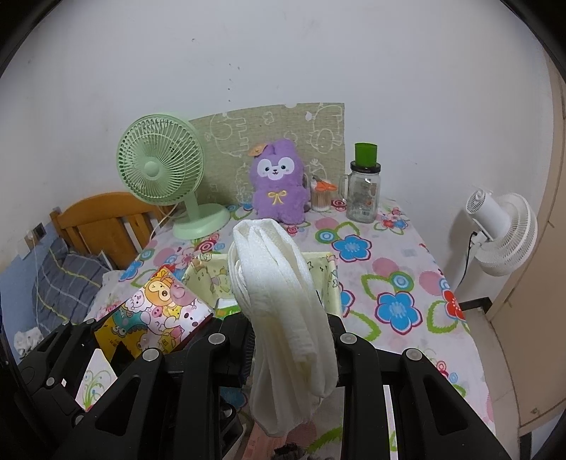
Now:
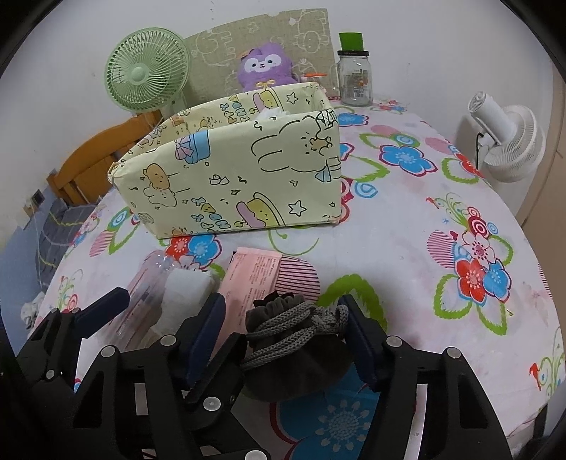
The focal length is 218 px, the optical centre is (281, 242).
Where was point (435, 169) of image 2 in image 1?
[421, 321]
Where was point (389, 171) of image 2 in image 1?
[380, 331]
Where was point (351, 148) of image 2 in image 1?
[352, 298]
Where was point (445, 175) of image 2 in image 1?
[427, 327]
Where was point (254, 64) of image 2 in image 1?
[267, 168]
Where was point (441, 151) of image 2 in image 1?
[431, 292]
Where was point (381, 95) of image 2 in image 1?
[386, 198]
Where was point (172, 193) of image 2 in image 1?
hidden
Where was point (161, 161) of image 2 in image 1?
hidden
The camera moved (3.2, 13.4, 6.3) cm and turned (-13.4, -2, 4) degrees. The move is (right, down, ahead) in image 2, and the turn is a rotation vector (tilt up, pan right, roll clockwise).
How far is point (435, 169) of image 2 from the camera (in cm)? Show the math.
Same point in image 1: (421, 321)
Lens distortion: too large to triangulate
Estimated depth ≈ 21.5 cm
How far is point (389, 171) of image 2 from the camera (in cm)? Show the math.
Same point in image 1: (380, 331)
Lens distortion: too large to triangulate
Estimated depth ≈ 22.3 cm
